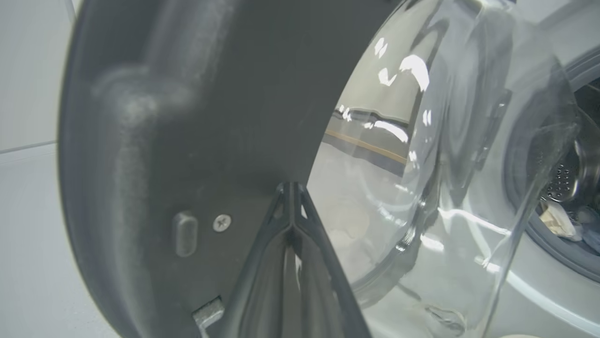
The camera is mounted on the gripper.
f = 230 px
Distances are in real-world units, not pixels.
> Quick check: how far is pixel (532,265) from pixel (529,244)? Round it.
4 centimeters
> Quick check: how far is pixel (524,296) from pixel (544,276)? Round it.
5 centimeters
> Quick check: how far is pixel (518,276) from pixel (552,228)? Round it.
10 centimeters
> Is pixel (544,293) out past 80 centimeters from the camera? Yes or no?
no
> Can you tell how far pixel (532,265) is from the camera? Round it.
35 centimeters
